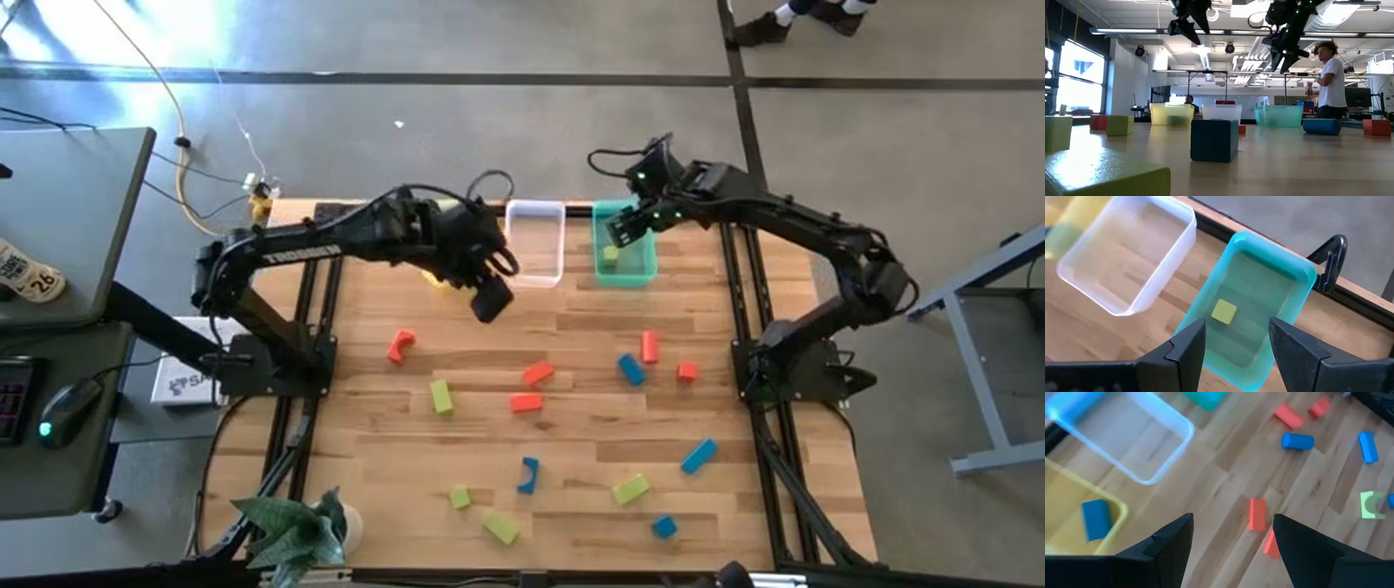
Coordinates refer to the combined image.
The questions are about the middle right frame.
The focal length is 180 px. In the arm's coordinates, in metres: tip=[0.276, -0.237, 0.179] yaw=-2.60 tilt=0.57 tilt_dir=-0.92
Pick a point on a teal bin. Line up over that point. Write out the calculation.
Teal bin: at (1284, 272)
Spot straight below the gripper: (1237, 329)
Offset right in the image: about 0.080 m
Offset up in the image: about 0.094 m
Image right, in the arm's axes = (cos(yaw), sin(yaw)) = (cos(-2.60), sin(-2.60)) = (-0.857, -0.516)
Image up, in the arm's axes = (-sin(yaw), cos(yaw)) = (0.516, -0.857)
Move = offset right * image right + offset up * image up = 0.080 * (-0.857, -0.516) + 0.094 * (0.516, -0.857) = (-0.020, -0.122) m
Goal = tip + move = (0.276, -0.237) + (-0.020, -0.122) = (0.256, -0.359) m
Length of the move = sqrt((-0.020)^2 + (-0.122)^2) = 0.124 m
Lined up before the move (within 0.02 m)? 0.124 >= 0.02, so no
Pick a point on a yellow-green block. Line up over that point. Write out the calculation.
Yellow-green block: at (1223, 311)
Spot straight below the gripper: (1237, 329)
Offset right in the image: about -0.020 m
Offset up in the image: about 0.026 m
Image right, in the arm's axes = (cos(yaw), sin(yaw)) = (cos(-2.60), sin(-2.60)) = (-0.857, -0.516)
Image up, in the arm's axes = (-sin(yaw), cos(yaw)) = (0.516, -0.857)
Move = offset right * image right + offset up * image up = -0.020 * (-0.857, -0.516) + 0.026 * (0.516, -0.857) = (0.031, -0.012) m
Goal = tip + move = (0.276, -0.237) + (0.031, -0.012) = (0.307, -0.249) m
Length of the move = sqrt(0.031^2 + (-0.012)^2) = 0.033 m
Lined up before the move (within 0.02 m)? 0.033 >= 0.02, so no
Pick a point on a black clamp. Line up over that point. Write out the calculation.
Black clamp: at (1331, 258)
Spot straight below the gripper: (1237, 329)
Offset right in the image: about 0.151 m
Offset up in the image: about 0.111 m
Image right, in the arm's axes = (cos(yaw), sin(yaw)) = (cos(-2.60), sin(-2.60)) = (-0.857, -0.516)
Image up, in the arm's axes = (-sin(yaw), cos(yaw)) = (0.516, -0.857)
Move = offset right * image right + offset up * image up = 0.151 * (-0.857, -0.516) + 0.111 * (0.516, -0.857) = (-0.072, -0.173) m
Goal = tip + move = (0.276, -0.237) + (-0.072, -0.173) = (0.204, -0.410) m
Length of the move = sqrt((-0.072)^2 + (-0.173)^2) = 0.187 m
Lined up before the move (within 0.02 m)? 0.187 >= 0.02, so no
